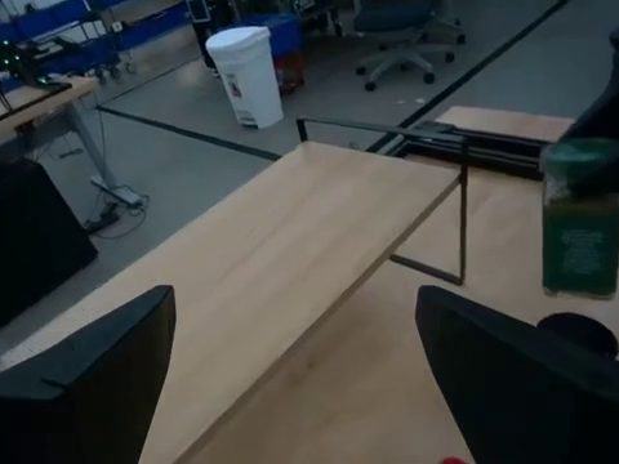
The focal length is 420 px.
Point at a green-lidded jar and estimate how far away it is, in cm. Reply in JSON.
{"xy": [580, 219], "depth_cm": 26.5}
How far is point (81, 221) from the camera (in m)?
2.548
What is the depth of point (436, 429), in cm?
36.0
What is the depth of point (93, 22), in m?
4.819
